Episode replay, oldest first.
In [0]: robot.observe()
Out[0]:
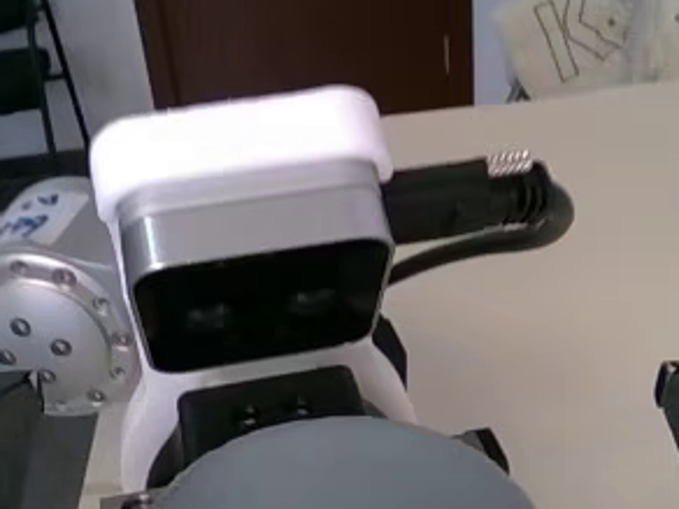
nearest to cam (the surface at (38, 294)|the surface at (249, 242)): The surface at (249, 242)
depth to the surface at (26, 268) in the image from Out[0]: 0.224 m
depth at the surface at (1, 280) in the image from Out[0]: 0.225 m
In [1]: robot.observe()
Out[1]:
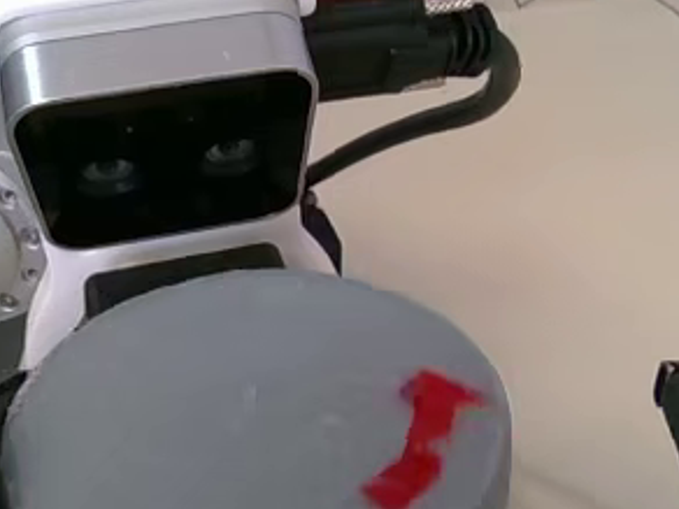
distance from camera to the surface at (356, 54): 0.145 m
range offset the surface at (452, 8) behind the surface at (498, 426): 0.070 m
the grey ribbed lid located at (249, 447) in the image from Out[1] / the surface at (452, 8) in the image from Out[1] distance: 0.092 m
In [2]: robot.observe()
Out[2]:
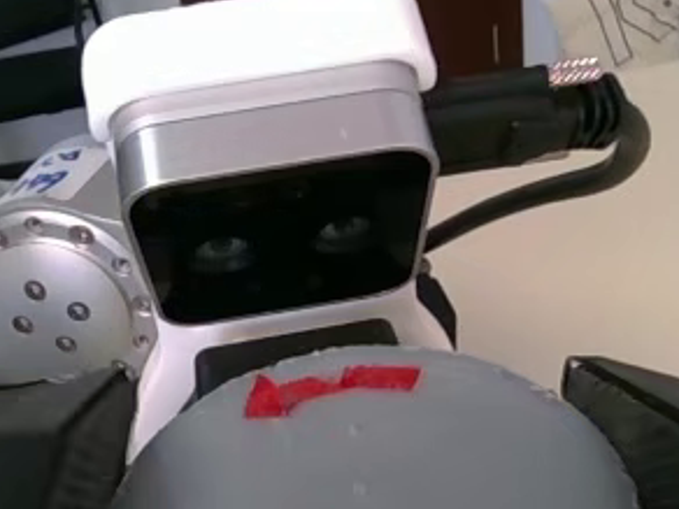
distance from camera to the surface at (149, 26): 0.118 m
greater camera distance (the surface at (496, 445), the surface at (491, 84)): The surface at (491, 84)
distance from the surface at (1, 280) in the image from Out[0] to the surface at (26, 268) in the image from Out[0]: 0.007 m
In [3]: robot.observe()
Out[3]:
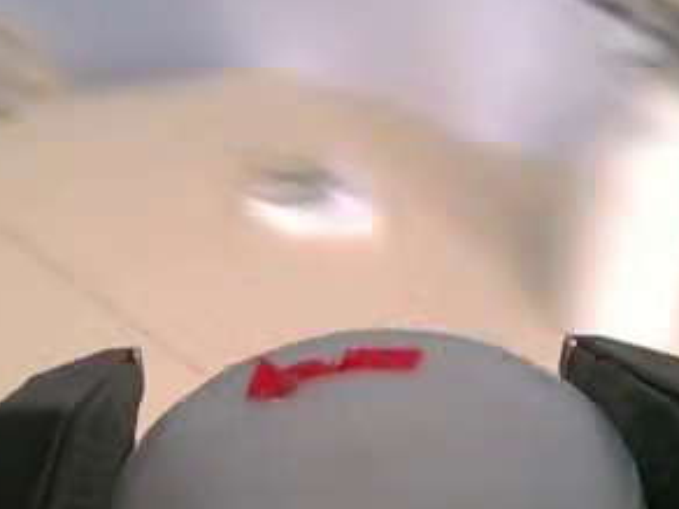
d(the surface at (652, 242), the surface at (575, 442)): 0.381 m
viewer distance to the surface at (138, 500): 0.080 m
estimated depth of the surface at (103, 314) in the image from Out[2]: 0.223 m
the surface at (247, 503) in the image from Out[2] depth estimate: 0.076 m
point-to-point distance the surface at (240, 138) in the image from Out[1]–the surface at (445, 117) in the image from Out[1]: 0.078 m
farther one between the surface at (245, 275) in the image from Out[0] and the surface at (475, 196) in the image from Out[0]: The surface at (475, 196) in the image from Out[0]
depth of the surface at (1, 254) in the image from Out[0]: 0.227 m
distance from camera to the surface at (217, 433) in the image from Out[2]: 0.084 m
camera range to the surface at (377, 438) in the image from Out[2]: 0.082 m
